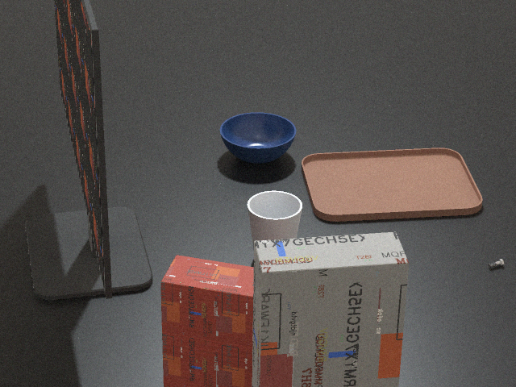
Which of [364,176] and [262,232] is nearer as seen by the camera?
[262,232]

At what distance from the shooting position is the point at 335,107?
2430 millimetres

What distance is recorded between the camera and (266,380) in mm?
1464

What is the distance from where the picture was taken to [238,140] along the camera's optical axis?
7.524 feet

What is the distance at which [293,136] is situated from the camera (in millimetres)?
2234

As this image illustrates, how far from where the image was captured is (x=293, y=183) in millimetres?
2198

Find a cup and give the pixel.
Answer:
(274, 215)

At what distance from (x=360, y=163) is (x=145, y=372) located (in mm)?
640

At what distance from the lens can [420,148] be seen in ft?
7.476

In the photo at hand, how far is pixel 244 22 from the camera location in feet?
9.008

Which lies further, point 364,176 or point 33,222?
point 364,176

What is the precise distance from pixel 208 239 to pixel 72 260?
0.210 m

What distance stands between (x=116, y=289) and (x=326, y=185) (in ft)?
1.427

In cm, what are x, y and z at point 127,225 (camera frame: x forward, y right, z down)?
(206.4, -19.8, 4.8)

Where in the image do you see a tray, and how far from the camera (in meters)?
[389,185], 2.192 meters

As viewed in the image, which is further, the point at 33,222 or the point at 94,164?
the point at 33,222

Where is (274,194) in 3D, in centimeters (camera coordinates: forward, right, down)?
(199.9, 2.4, 0.2)

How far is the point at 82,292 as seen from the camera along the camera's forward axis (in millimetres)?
1913

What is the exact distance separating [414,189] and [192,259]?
0.657 meters
